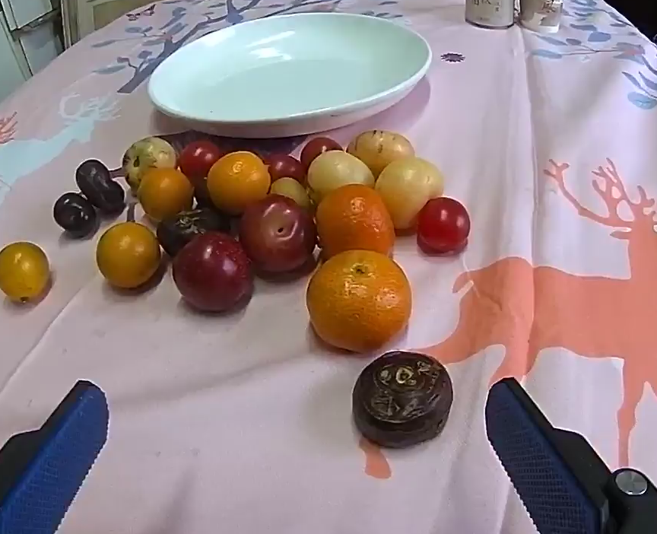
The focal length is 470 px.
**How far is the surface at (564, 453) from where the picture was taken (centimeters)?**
About 7.8 cm from the camera.

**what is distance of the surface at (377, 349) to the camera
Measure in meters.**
The surface at (377, 349) sits about 0.207 m away.

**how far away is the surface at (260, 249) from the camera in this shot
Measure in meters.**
Somewhere near 0.234 m.

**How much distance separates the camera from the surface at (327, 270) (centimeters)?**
That's 20.6 cm.

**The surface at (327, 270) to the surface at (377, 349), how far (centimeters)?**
Around 4.2 cm, point to point.

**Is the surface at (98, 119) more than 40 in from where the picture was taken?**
No.

